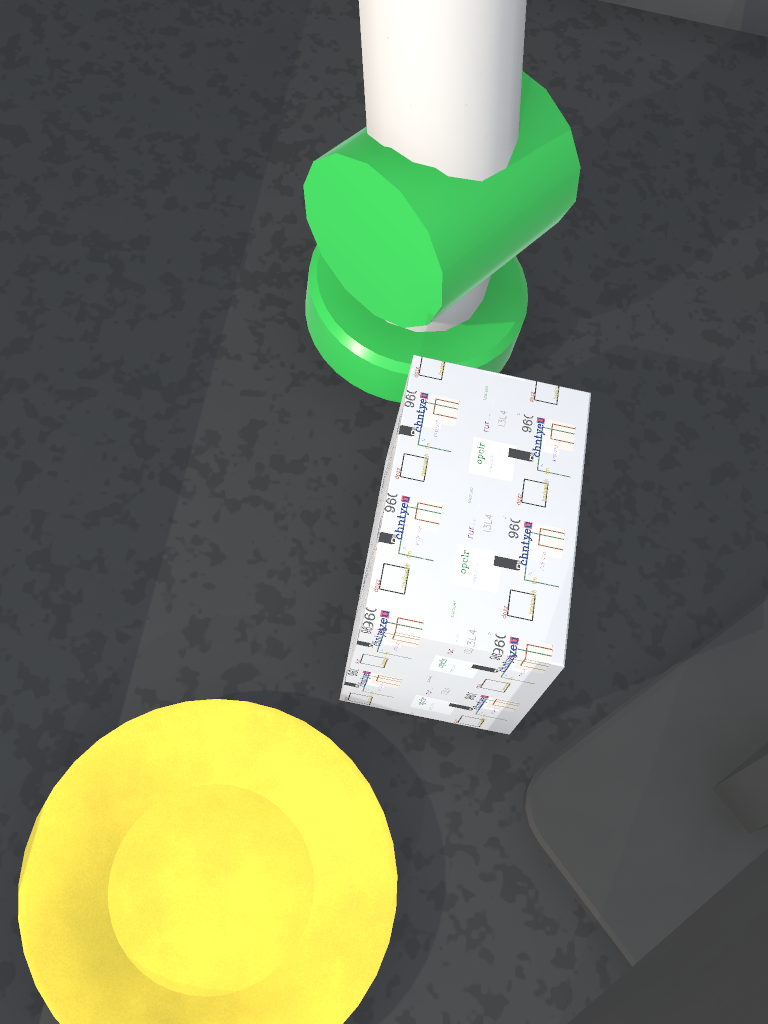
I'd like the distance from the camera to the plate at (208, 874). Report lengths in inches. 19.2
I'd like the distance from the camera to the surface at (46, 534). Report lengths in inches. 21.8
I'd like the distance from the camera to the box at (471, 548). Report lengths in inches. 18.4
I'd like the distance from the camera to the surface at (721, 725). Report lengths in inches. 21.4
